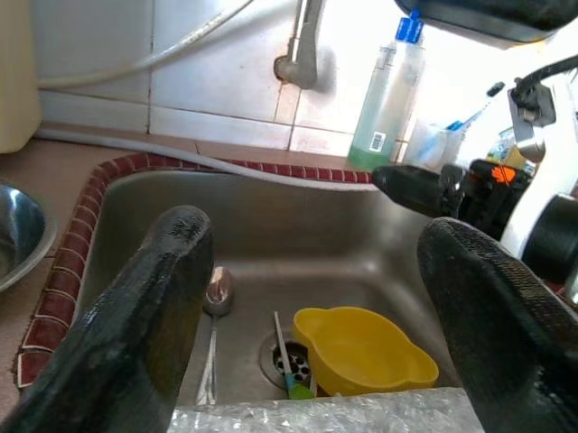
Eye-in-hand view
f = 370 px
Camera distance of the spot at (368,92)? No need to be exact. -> around 0.50 meters
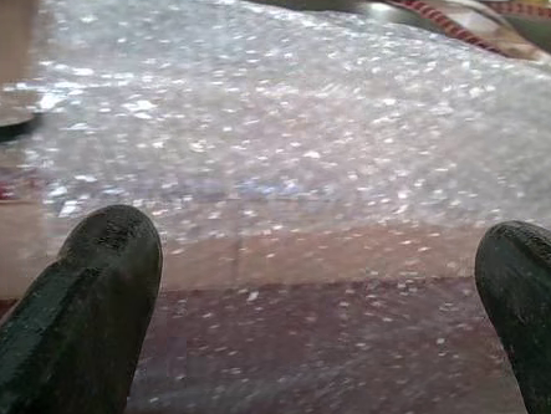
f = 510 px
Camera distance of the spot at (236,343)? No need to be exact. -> around 0.31 meters
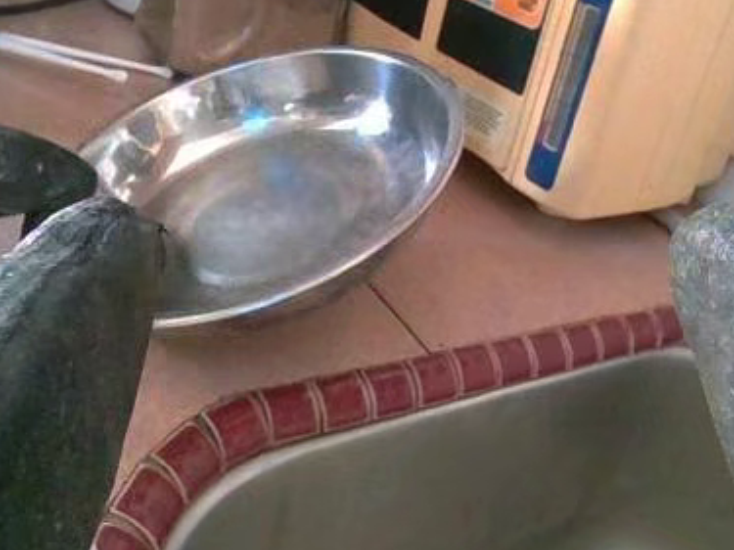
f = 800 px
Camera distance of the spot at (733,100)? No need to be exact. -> around 0.41 meters
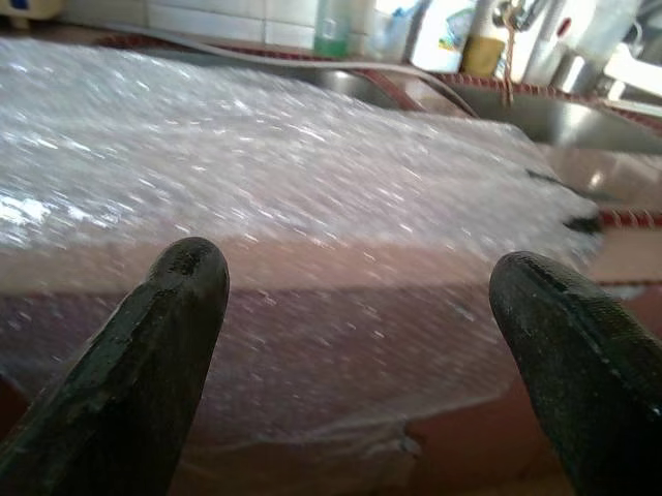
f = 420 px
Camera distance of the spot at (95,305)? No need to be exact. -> around 0.27 meters
